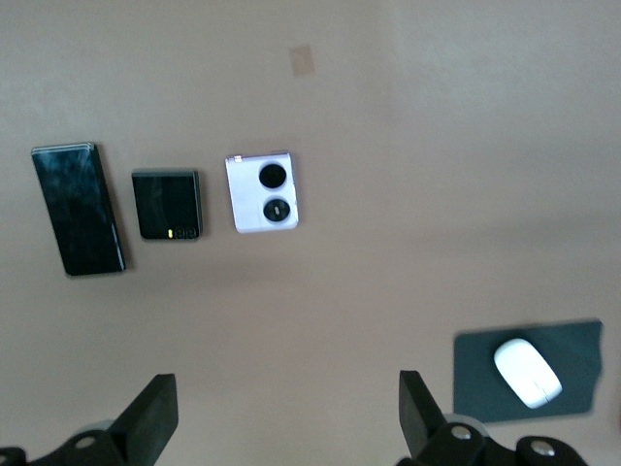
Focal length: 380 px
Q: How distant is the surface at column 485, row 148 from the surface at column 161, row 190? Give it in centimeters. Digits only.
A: 37.9
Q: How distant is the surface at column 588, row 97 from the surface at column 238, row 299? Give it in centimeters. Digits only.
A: 47.8
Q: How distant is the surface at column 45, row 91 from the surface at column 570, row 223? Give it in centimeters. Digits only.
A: 63.4
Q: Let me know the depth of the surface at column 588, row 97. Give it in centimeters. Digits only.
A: 42.3
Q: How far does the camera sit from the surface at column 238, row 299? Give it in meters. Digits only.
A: 0.486
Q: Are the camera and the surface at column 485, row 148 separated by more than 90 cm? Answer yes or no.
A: No
